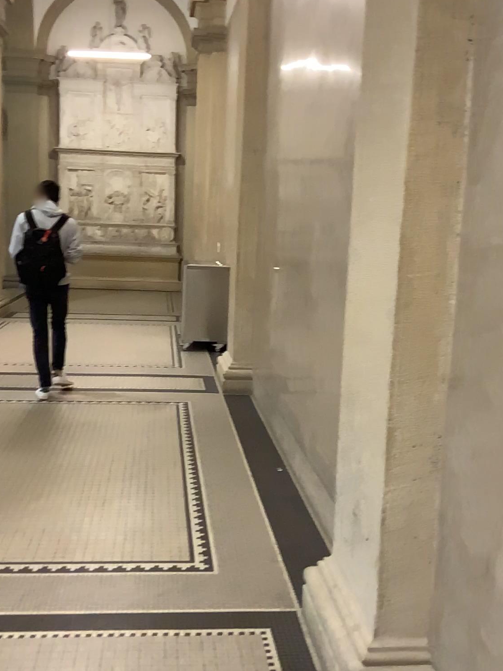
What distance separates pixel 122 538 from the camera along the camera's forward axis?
3424 mm

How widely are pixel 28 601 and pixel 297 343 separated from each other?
2.24 metres

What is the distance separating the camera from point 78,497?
3868mm

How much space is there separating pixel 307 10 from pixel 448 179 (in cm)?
237

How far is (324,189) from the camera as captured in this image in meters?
3.68

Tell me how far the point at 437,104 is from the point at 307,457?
2531 mm

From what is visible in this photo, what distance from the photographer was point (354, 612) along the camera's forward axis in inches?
93.2

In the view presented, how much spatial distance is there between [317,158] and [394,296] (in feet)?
6.25

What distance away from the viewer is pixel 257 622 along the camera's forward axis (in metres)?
2.77

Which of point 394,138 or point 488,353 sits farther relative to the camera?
point 394,138

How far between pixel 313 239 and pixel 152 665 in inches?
90.0

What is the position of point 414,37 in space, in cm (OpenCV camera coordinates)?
(46, -83, 198)

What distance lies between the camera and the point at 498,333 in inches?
71.1

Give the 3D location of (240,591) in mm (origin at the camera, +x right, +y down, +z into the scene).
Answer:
(-48, 1056, 2995)

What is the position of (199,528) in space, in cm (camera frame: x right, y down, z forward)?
(-26, 96, 359)

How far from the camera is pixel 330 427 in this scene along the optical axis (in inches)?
136

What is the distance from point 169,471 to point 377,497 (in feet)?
7.72

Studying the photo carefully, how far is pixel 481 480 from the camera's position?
1884 millimetres

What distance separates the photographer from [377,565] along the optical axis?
86.9 inches
